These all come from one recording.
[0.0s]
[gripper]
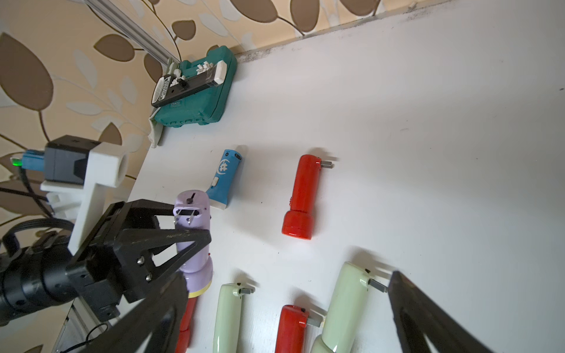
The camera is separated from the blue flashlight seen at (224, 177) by 16 inches.
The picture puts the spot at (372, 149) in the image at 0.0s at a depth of 12 inches.
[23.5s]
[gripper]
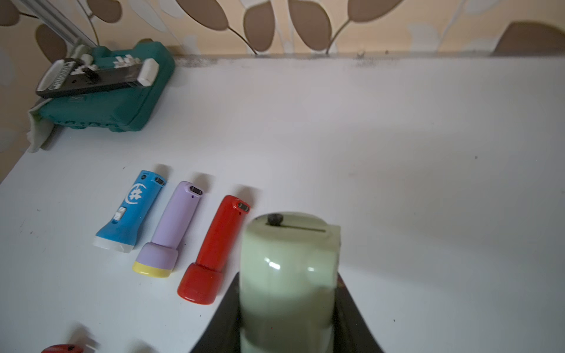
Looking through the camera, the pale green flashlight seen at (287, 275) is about 3 inches away.
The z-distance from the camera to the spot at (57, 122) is 17 inches.
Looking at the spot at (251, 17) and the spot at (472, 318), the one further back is the spot at (251, 17).
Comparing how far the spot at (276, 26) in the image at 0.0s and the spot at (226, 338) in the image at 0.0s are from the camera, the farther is the spot at (276, 26) in the image at 0.0s.
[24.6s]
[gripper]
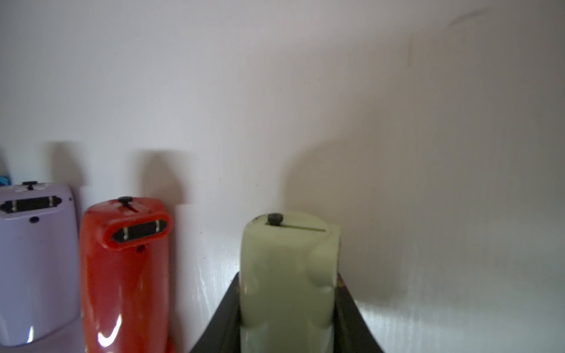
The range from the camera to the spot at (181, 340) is 5 inches.
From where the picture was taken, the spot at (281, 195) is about 4 inches away.
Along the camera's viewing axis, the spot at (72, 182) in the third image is 5 inches out.
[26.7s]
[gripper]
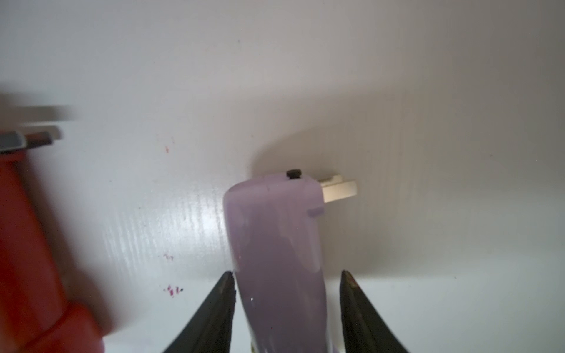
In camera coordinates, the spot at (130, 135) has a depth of 4 inches.
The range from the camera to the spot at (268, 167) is 4 inches.
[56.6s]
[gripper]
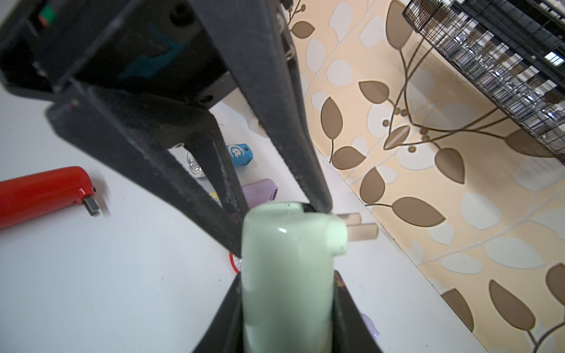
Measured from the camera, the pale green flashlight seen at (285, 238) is 3 inches away.
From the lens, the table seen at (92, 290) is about 7 inches away.
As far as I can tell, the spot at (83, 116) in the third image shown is 5 inches from the camera.
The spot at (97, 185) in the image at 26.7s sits 4 inches from the camera.
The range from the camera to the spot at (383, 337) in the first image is 9 inches.
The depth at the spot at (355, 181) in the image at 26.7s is 4 inches.
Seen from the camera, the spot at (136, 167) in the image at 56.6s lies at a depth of 3 inches.
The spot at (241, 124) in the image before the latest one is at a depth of 4 inches.
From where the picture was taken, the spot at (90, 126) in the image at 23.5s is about 16 inches away.
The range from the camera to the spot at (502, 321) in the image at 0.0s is 7 inches.
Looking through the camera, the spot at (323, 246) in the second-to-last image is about 4 inches away.
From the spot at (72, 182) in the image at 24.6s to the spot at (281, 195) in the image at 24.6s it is 6 inches.
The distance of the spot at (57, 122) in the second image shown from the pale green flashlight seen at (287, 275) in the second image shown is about 25 inches.
